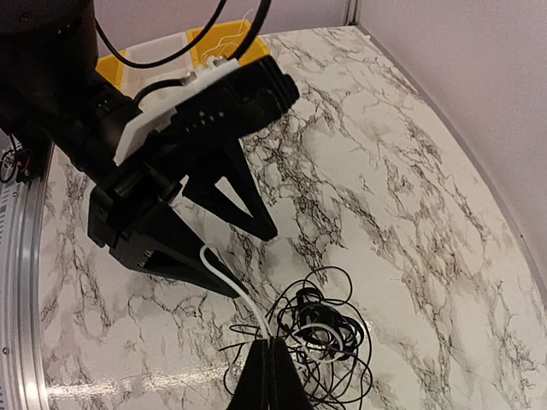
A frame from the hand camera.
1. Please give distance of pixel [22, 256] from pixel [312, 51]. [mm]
657
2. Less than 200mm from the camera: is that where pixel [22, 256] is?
no
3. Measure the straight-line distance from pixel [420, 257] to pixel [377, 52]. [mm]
461
